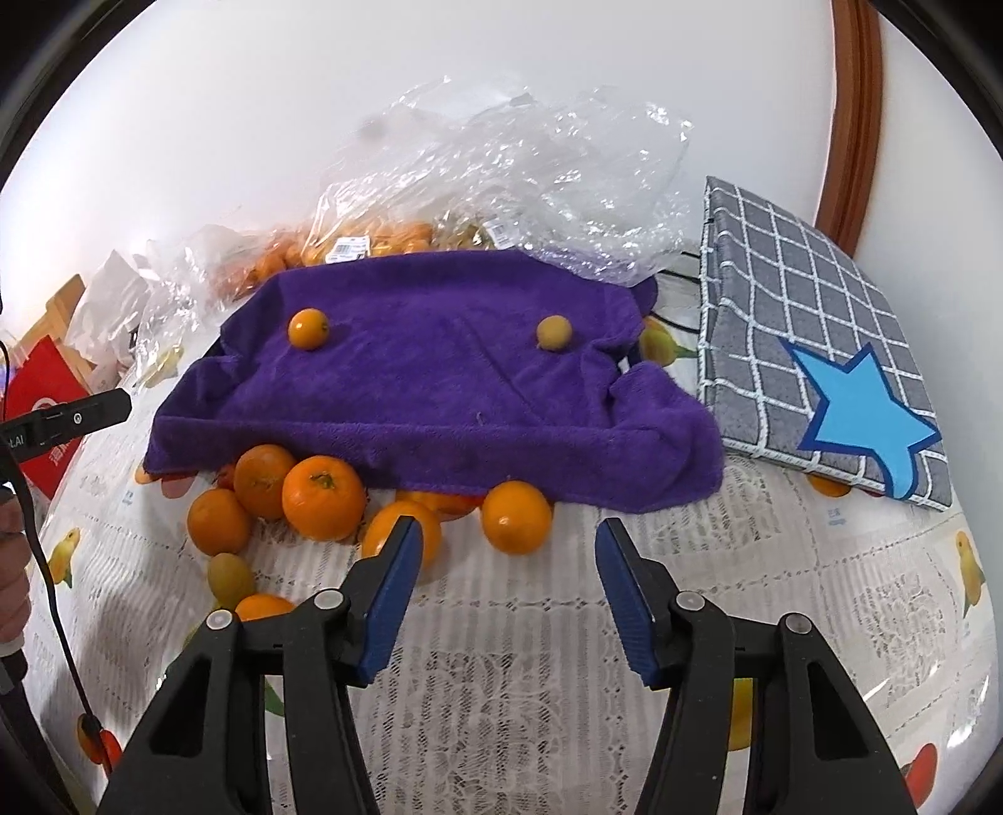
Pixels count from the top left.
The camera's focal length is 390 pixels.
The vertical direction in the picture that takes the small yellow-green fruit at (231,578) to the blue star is up.
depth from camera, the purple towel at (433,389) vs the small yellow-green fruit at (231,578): farther
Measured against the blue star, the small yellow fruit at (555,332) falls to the left in the image.
